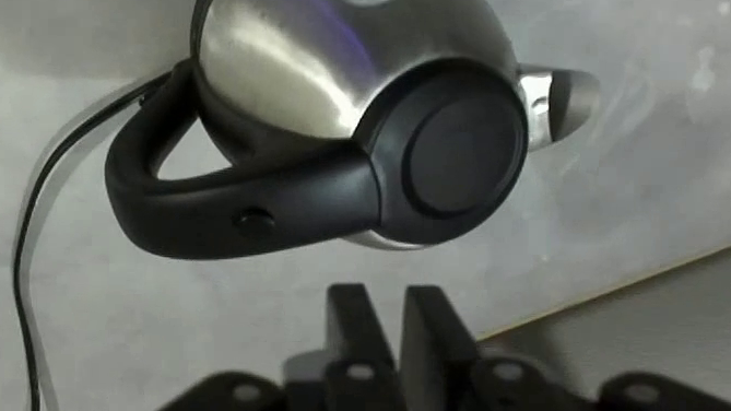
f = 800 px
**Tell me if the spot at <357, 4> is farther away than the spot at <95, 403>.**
no

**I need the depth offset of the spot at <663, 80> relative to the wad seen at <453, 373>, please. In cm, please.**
This photo doesn't show any wad.

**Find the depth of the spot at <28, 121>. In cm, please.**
Depth: 50.8 centimeters.

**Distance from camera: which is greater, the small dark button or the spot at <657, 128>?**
I'd go with the spot at <657, 128>.

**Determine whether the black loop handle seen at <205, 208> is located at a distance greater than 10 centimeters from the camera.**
yes

